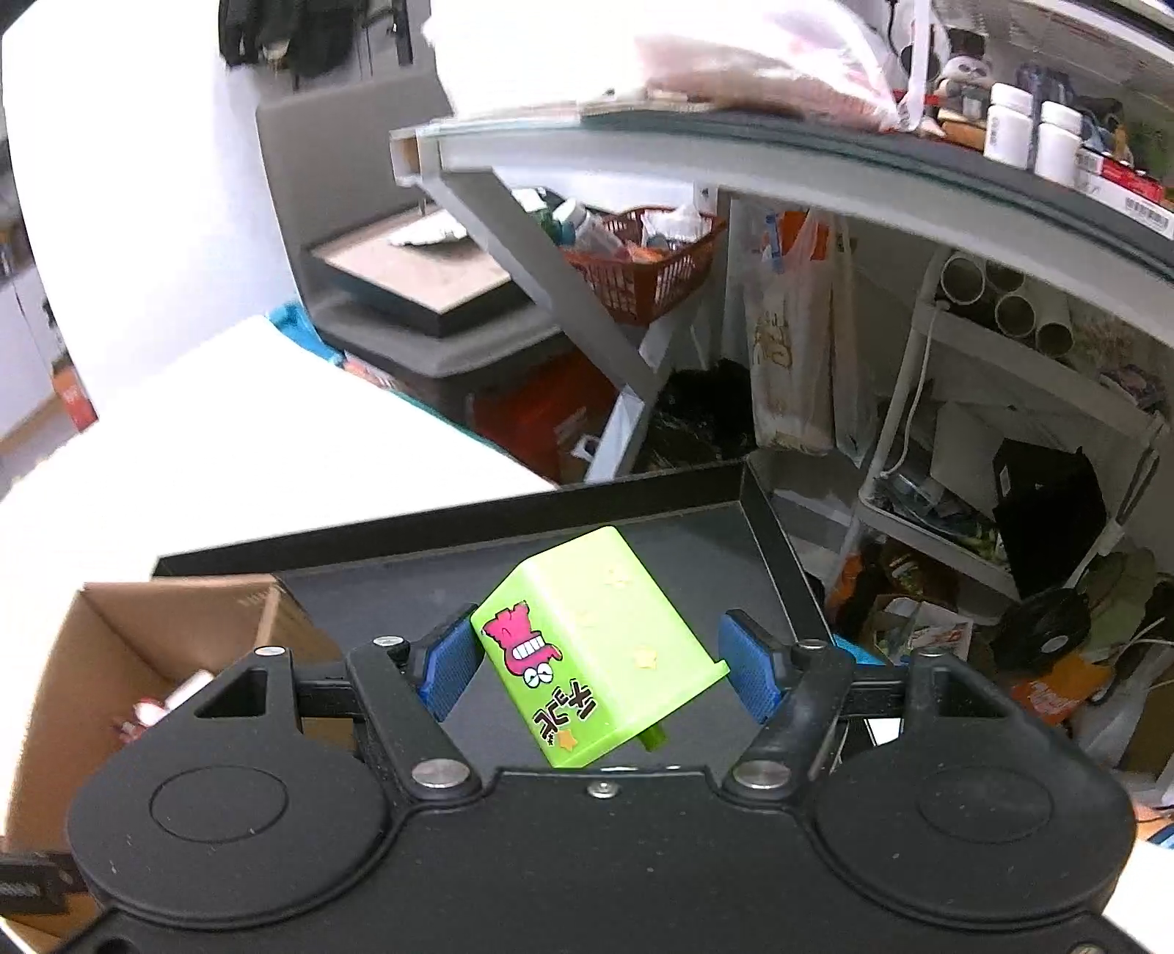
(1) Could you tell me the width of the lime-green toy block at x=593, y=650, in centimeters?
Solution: About 3.9 centimeters.
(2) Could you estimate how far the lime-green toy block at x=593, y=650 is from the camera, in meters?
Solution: About 0.102 meters.
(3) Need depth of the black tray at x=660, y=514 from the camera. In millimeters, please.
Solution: About 313 millimeters.
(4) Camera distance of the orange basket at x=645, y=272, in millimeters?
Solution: About 496 millimeters.
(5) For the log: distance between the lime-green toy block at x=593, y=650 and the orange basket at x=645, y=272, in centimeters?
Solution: About 46.0 centimeters.
